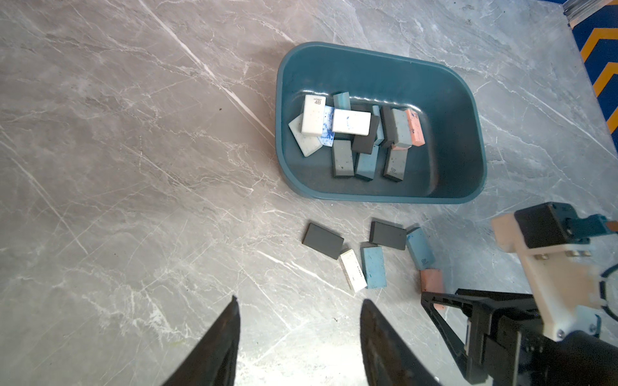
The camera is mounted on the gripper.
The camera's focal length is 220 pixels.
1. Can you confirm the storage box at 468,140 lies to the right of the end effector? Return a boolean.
True
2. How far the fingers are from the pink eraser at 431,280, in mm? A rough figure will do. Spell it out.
Two hundred forty-two millimetres
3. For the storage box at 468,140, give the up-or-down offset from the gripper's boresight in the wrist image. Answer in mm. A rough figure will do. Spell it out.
Up by eighteen millimetres
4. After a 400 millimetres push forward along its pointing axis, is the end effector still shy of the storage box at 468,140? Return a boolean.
False
